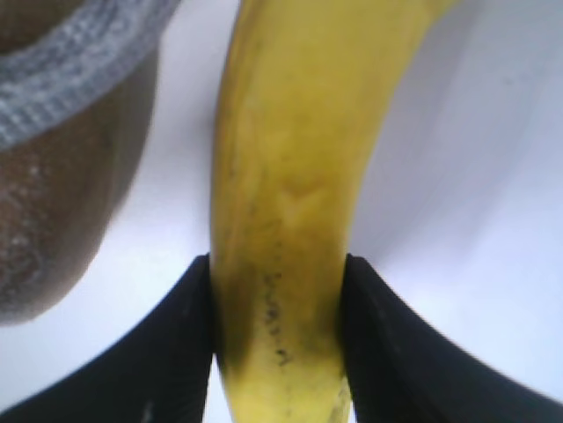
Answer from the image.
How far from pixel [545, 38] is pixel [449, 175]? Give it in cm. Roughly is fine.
4cm

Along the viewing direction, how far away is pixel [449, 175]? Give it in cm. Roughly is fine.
I'd say 12cm.

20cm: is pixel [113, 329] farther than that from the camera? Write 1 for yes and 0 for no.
0

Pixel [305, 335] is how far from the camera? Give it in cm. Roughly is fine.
Looks like 10cm.

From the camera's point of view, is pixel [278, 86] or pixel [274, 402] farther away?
It's pixel [274, 402].

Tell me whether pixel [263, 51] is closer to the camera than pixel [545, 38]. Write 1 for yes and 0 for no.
1

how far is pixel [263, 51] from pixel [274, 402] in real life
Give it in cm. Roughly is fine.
About 8cm apart.

